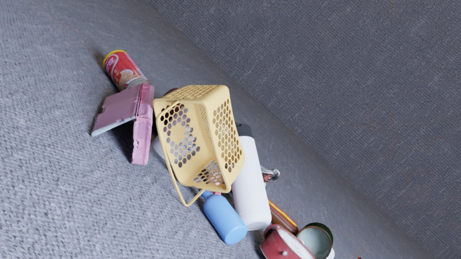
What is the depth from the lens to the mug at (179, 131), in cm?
111.1
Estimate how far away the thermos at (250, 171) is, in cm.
110.8
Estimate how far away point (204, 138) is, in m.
0.907
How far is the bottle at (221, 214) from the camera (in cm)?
99.5
